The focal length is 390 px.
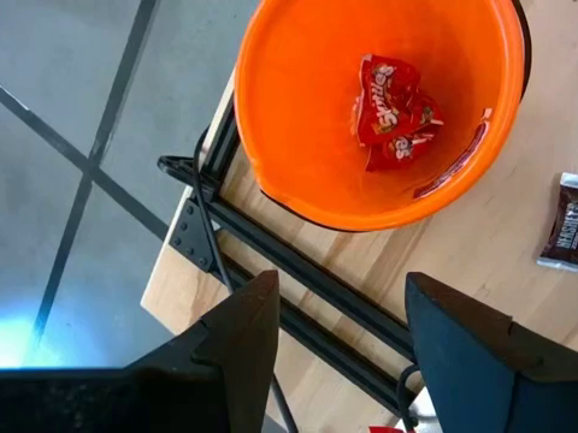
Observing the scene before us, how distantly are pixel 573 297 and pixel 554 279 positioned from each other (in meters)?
0.019

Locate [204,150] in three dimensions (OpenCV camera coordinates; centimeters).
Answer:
(-9.2, -7.1, 43.2)

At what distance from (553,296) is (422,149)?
159mm

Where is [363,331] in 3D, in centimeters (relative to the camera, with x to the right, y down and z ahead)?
(7.1, 11.1, 37.0)

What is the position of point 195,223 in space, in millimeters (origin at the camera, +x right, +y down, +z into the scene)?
(-100, 7, 424)

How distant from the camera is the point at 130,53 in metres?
1.566

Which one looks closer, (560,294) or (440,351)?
(440,351)

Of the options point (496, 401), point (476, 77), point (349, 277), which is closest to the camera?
point (496, 401)

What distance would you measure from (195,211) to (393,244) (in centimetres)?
20.9

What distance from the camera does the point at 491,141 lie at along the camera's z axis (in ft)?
0.636

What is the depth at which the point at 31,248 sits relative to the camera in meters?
2.021

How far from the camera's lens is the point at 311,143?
30.1cm

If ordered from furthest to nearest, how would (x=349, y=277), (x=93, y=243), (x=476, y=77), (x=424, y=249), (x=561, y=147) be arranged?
(x=93, y=243) → (x=349, y=277) → (x=424, y=249) → (x=561, y=147) → (x=476, y=77)

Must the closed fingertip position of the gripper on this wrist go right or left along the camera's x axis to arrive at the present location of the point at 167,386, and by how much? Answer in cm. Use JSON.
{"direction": "left", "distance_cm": 2.8}

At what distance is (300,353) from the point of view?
405 millimetres

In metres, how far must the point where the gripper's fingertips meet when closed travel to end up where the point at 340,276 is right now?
0.277

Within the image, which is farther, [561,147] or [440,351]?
[561,147]

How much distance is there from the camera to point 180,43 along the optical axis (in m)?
1.455

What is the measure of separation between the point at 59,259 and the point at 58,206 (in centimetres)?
26.0

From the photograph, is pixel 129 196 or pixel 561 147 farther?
pixel 129 196

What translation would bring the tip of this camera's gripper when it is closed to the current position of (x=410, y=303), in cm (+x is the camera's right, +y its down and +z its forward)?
(1.6, 0.3, -0.8)

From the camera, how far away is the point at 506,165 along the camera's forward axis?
0.306m

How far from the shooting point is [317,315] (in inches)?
15.43

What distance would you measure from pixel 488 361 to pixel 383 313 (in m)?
0.301

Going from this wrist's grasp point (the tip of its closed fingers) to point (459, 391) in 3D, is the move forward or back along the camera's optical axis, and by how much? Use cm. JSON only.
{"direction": "back", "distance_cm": 3.4}

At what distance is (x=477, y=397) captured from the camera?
0.224 ft

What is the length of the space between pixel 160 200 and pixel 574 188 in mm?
1489
